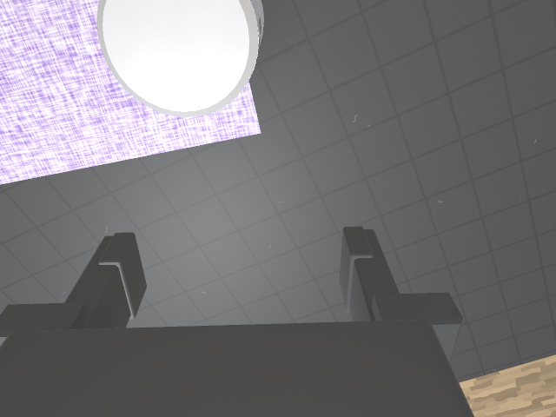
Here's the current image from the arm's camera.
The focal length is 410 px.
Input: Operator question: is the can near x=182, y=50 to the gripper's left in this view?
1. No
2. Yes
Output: 2.
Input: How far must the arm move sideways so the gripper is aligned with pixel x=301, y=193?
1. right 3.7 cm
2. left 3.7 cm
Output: 1.
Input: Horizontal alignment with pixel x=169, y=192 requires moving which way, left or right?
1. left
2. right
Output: 1.
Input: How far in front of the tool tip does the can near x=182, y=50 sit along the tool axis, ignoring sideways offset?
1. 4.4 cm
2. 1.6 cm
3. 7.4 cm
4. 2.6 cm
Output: 3.
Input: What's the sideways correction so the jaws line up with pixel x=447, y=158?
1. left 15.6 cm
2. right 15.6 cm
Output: 2.
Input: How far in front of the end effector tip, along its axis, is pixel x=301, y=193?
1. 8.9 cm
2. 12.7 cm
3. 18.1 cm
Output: 3.
